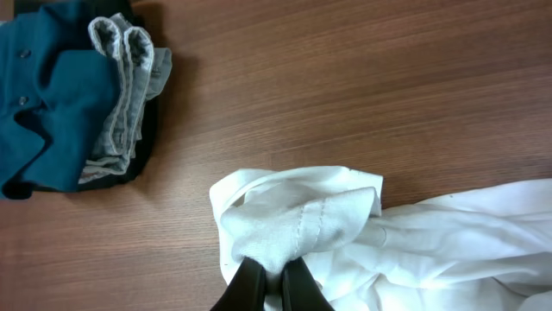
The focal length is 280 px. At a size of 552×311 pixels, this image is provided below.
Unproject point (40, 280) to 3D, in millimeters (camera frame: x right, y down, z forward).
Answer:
(-310, 163, 364)

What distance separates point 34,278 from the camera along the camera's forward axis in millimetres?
366

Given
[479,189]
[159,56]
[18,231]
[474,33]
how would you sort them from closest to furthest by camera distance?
[479,189] < [474,33] < [159,56] < [18,231]

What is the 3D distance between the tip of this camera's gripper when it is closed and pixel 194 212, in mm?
261

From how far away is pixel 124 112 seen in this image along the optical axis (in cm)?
31.8

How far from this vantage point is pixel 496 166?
272 millimetres

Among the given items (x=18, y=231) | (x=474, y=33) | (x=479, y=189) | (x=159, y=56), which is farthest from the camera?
(x=18, y=231)

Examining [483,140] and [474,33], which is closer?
[483,140]

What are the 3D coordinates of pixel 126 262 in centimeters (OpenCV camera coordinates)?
(-18.4, 13.0, 34.1)

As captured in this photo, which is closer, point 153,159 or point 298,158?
point 298,158

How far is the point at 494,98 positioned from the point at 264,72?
0.256m

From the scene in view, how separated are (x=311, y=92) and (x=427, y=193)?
167mm

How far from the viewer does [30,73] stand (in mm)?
306

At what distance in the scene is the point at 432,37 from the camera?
316 mm

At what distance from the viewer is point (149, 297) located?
12.74 inches

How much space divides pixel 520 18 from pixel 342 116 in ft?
0.703

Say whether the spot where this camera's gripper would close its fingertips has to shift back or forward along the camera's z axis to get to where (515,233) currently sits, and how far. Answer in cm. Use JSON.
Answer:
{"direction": "forward", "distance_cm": 12.5}

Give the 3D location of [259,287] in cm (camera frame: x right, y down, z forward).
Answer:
(-0.4, 3.1, 6.5)

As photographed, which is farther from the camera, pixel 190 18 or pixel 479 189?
pixel 190 18

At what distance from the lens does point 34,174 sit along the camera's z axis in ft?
0.920

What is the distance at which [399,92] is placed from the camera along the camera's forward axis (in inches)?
12.23

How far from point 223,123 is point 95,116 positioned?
138mm

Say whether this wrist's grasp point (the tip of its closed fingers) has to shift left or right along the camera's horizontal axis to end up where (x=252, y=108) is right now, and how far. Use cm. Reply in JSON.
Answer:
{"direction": "left", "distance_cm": 2.9}

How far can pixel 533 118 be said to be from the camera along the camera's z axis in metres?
0.274

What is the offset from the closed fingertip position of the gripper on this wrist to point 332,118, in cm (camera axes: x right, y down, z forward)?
(6.5, -7.7, 22.7)

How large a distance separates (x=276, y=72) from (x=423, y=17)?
0.183 meters

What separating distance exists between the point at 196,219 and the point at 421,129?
27.3 centimetres
